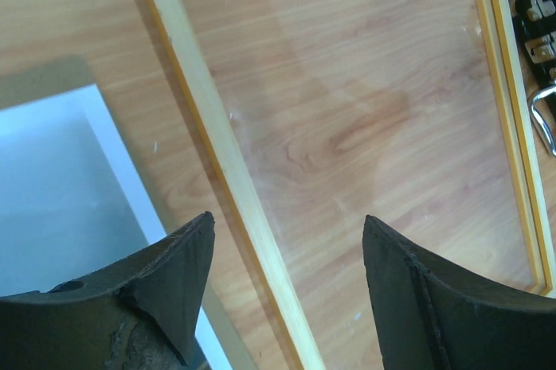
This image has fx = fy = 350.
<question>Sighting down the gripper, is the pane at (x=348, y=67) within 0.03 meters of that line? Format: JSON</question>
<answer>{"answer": false}</answer>
